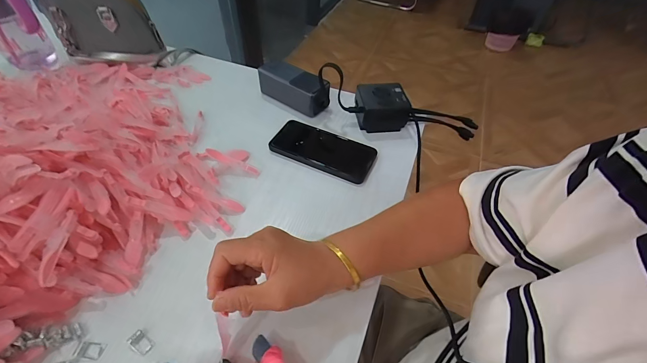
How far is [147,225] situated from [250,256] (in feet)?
0.630

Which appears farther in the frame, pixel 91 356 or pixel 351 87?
pixel 351 87

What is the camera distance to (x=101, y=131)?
1.412 feet

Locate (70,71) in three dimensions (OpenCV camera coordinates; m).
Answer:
(-0.482, -0.210, 0.580)

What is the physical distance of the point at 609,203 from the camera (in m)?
0.208

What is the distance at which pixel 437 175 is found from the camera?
159.4 centimetres

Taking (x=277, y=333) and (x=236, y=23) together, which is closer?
(x=277, y=333)

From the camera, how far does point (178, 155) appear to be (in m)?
0.420

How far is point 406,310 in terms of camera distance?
46.7cm

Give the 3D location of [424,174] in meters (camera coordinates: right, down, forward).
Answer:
(0.527, -0.038, 1.588)

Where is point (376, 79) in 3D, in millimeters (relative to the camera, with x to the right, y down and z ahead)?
(374, -727, 2166)

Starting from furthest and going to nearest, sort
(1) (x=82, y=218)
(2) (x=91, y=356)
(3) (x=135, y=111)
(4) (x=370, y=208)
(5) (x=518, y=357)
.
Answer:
1. (3) (x=135, y=111)
2. (4) (x=370, y=208)
3. (1) (x=82, y=218)
4. (2) (x=91, y=356)
5. (5) (x=518, y=357)

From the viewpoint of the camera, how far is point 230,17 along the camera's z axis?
1493 mm

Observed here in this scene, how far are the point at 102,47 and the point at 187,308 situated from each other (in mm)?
538

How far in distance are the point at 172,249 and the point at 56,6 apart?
1.641 ft

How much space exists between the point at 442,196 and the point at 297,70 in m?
0.340

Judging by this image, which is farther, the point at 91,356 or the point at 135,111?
the point at 135,111

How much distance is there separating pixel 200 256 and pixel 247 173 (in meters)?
0.136

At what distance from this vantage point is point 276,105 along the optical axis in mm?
557

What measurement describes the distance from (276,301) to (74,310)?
0.233m

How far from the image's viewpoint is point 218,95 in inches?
22.64

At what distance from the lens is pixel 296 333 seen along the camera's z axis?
1.015 feet

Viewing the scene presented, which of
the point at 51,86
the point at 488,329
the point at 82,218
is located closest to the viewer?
the point at 488,329
